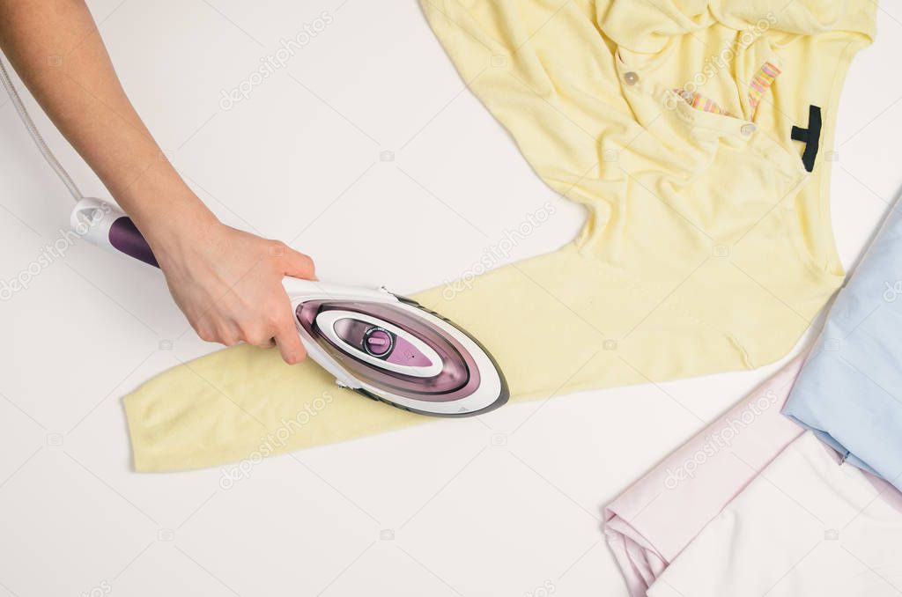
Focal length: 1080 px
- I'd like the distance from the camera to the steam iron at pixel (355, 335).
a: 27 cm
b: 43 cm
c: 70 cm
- c
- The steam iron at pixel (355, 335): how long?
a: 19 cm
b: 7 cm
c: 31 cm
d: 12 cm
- c
